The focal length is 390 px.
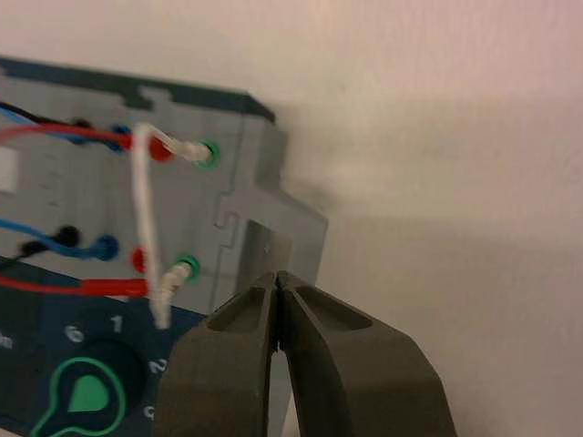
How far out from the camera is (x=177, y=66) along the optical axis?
250 mm

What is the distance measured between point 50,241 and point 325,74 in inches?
7.29

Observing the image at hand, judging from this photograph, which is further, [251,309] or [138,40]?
[138,40]

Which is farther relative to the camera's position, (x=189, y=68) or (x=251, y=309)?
(x=189, y=68)

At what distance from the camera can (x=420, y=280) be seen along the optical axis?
0.804 ft

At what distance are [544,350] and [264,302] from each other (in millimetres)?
211

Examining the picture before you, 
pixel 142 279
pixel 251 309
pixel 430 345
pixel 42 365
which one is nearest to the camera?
pixel 251 309

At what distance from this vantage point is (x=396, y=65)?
0.232 meters

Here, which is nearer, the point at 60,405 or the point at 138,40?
the point at 60,405

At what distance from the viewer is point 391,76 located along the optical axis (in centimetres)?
23.3

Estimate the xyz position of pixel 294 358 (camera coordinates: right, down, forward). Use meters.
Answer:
(0.001, 0.041, 0.114)

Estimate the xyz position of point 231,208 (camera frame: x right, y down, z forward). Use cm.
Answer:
(-2.9, -0.5, 18.2)

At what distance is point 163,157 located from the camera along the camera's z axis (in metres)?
0.182

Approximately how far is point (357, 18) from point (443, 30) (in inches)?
1.90

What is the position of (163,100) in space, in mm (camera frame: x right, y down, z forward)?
(-61, -56, 179)

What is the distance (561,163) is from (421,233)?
82mm

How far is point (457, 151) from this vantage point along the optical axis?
0.768 feet

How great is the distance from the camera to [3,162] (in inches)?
7.78

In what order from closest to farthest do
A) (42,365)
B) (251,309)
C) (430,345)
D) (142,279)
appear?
(251,309) → (142,279) → (42,365) → (430,345)

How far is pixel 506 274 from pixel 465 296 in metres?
0.025

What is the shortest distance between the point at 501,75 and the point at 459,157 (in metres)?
0.049

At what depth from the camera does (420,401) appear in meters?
0.072

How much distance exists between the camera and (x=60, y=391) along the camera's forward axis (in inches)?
7.31
